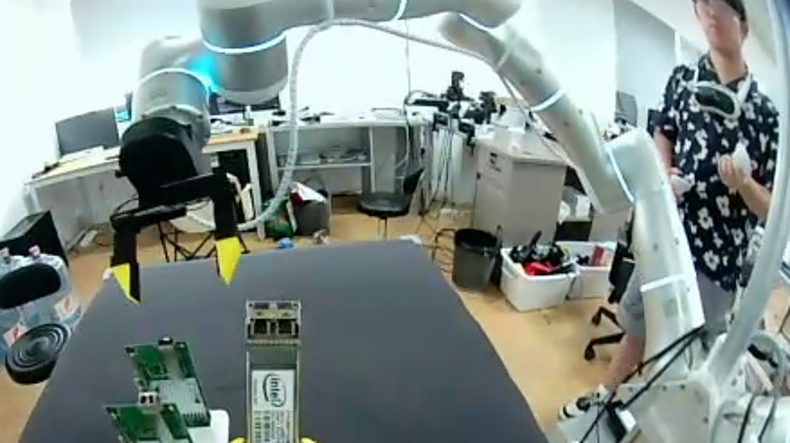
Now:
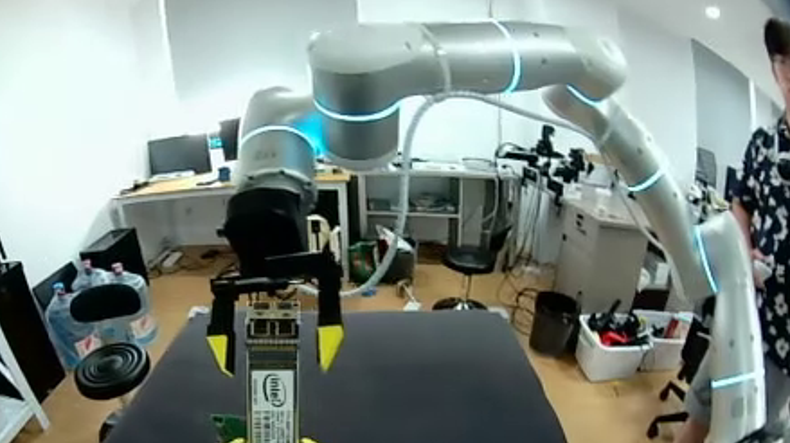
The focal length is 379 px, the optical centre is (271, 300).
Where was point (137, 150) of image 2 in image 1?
[48, 133]
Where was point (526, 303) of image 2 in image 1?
[445, 242]
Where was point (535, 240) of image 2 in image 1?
[450, 182]
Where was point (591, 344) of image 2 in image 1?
[515, 275]
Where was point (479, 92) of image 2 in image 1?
[366, 20]
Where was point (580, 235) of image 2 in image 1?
[494, 172]
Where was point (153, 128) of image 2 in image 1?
[60, 108]
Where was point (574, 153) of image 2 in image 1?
[485, 96]
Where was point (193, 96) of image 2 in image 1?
[100, 73]
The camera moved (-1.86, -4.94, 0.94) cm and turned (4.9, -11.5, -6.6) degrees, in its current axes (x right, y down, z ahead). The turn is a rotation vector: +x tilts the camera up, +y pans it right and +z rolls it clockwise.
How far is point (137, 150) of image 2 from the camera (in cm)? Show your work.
In image 1: (48, 133)
Lens distortion: too large to triangulate
Estimated depth: about 304.9 cm
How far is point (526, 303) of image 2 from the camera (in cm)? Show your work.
In image 1: (445, 242)
Lens distortion: too large to triangulate
Estimated depth: about 208.4 cm
